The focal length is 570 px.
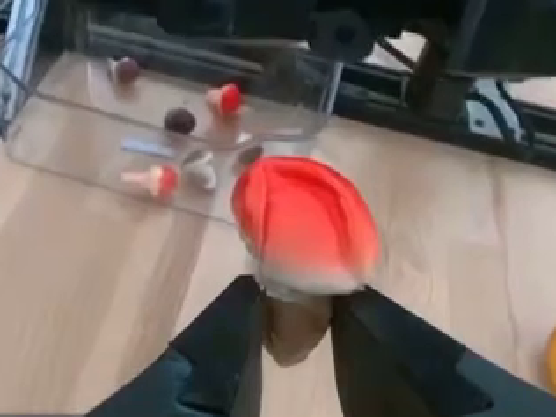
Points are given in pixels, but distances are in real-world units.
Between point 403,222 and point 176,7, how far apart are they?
1.140ft

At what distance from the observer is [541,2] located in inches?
5.37

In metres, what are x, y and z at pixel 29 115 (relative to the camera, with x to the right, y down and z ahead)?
(-0.211, -0.079, 0.470)

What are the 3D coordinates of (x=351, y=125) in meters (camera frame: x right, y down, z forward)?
(0.069, -0.079, 0.547)

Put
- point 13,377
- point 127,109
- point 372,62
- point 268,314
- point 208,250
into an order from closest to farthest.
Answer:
1. point 268,314
2. point 13,377
3. point 208,250
4. point 127,109
5. point 372,62

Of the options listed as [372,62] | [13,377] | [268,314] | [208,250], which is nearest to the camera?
[268,314]

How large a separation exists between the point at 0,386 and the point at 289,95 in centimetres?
34.5

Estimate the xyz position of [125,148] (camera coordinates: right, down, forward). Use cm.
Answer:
(-12.6, -5.0, 46.5)

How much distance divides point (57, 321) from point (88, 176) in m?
0.13

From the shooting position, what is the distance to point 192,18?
0.17m

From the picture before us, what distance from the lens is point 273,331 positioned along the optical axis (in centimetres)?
10.3

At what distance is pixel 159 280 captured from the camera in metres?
0.39

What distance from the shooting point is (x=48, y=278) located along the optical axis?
14.86 inches

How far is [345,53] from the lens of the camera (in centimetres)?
20.1

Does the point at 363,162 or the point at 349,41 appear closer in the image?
the point at 349,41

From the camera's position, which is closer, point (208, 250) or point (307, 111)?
point (208, 250)

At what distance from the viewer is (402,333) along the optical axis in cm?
8.0

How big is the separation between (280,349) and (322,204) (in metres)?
0.03

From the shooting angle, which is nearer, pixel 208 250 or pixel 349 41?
pixel 349 41

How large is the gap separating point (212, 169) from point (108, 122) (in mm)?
105

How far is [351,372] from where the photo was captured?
9.2 cm

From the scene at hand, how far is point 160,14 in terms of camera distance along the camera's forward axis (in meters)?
0.17
